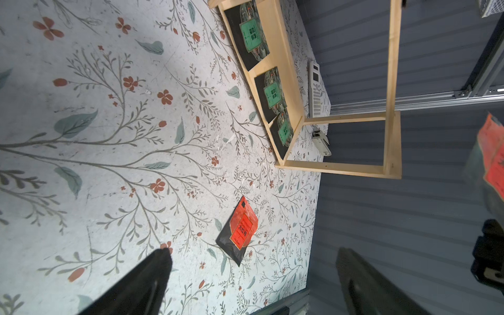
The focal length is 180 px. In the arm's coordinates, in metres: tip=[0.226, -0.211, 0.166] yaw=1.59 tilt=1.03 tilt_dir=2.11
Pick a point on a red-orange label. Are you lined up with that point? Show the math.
Red-orange label: pixel (244, 227)
Where the gripper would land if lowered straight down: (130, 207)
Error right in the picture: about 0.179 m
Error up in the picture: about -0.077 m
Picture right, in the arm's axes = (cos(yaw), sin(yaw)) = (cos(1.59), sin(1.59)) = (-0.019, 1.000)
Picture up, in the arm's axes = (-sin(yaw), cos(yaw)) = (-1.000, -0.019)
Move = error right * picture right + error up * picture up = 0.179 * (-0.019, 1.000) + (-0.077) * (-1.000, -0.019) = (0.074, 0.180) m
Target = tip + move = (0.226, -0.211) + (0.074, 0.180) = (0.300, -0.031) m
Distance to move = sqrt(0.074^2 + 0.180^2) = 0.195 m
Lined up (within 0.02 m)? 0.195 >= 0.02, so no
